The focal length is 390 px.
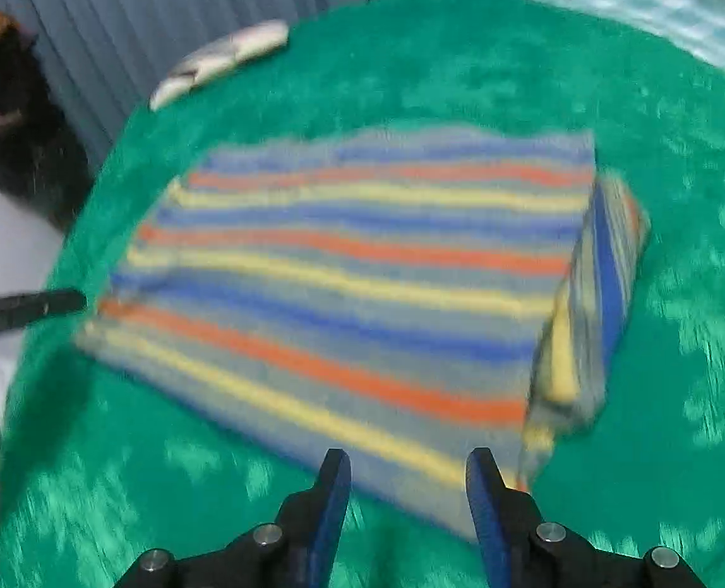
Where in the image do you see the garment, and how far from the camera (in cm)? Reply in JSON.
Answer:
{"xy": [350, 279], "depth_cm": 22.0}

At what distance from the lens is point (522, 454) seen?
12.9cm

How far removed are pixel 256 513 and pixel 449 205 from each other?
200 millimetres

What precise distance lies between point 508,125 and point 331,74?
1.119 feet

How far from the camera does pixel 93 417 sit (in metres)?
0.225

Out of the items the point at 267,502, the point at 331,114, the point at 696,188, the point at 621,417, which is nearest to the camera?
the point at 621,417

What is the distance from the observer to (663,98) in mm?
304

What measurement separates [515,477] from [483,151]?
21.8 cm

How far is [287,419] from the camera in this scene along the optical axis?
0.176 m

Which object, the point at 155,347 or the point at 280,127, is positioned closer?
the point at 155,347

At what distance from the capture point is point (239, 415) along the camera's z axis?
0.611 ft

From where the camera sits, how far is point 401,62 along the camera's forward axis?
19.24 inches

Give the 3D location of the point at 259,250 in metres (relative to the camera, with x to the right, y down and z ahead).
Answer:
(-0.072, -0.032, 0.266)

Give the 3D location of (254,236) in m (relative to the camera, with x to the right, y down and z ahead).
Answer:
(-0.080, -0.044, 0.281)

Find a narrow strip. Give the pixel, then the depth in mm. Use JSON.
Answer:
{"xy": [596, 304], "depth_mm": 156}

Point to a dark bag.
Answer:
(14, 115)

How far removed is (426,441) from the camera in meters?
0.147

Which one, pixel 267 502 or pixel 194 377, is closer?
pixel 267 502

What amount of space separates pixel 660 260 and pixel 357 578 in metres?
0.220

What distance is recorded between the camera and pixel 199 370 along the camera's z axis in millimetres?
215
